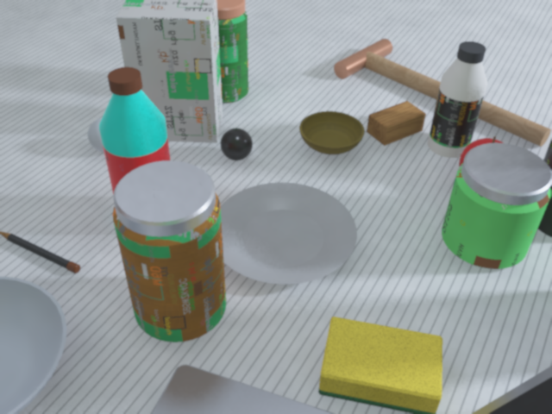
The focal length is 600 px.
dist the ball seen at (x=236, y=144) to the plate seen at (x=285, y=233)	14 cm.
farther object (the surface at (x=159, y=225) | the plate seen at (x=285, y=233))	The plate seen at (x=285, y=233).
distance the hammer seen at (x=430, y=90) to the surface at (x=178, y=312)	52 cm.
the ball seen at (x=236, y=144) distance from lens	72 cm.
